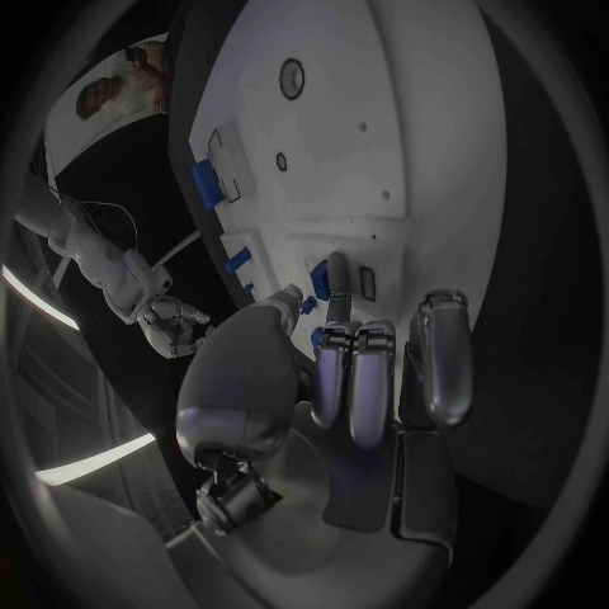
For this image, is the camera closer to the board near x=406, y=141 or not, when compared with point x=178, y=142?
1) No 2) Yes
2
what is distance between the board near x=406, y=141 and point x=400, y=367
1) 258 mm 2) 91 mm 3) 154 mm 4) 54 mm
3
Next, the distance between point x=178, y=142 and point x=367, y=312.
1) 1415 mm 2) 866 mm 3) 530 mm 4) 2311 mm
3
What is the depth value of point x=363, y=300?
1) 134 mm 2) 228 mm
1
depth from camera for point x=316, y=149
1) 56 mm 2) 91 mm
2
From the camera's point of view, which is nearer: point x=400, y=367 or point x=303, y=207?
1) point x=400, y=367 2) point x=303, y=207
2
